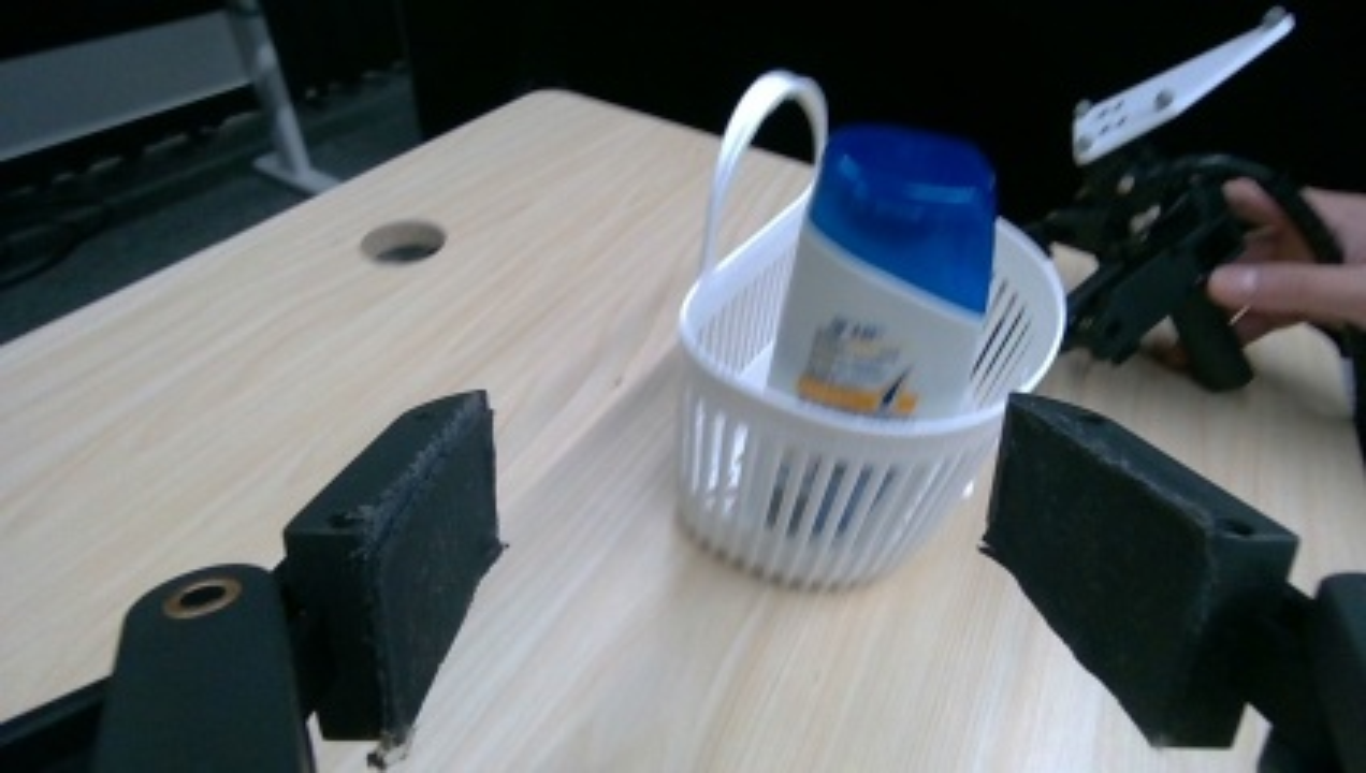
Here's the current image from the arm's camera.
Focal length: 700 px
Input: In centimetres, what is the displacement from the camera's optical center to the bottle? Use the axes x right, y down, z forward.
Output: (5.2, -2.1, 18.0)
